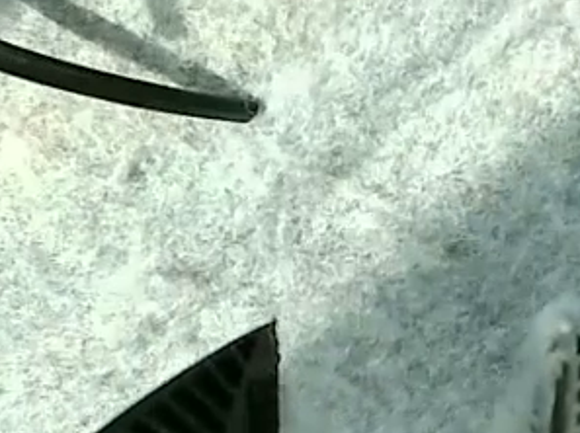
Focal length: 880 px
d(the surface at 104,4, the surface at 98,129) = 2 centimeters
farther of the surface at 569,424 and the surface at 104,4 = The surface at 104,4
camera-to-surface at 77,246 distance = 18 centimeters
